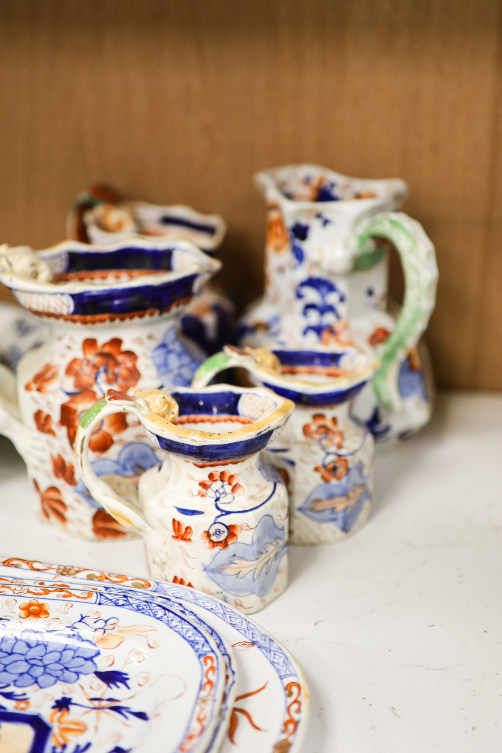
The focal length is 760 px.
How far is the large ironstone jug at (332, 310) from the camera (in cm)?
71.7
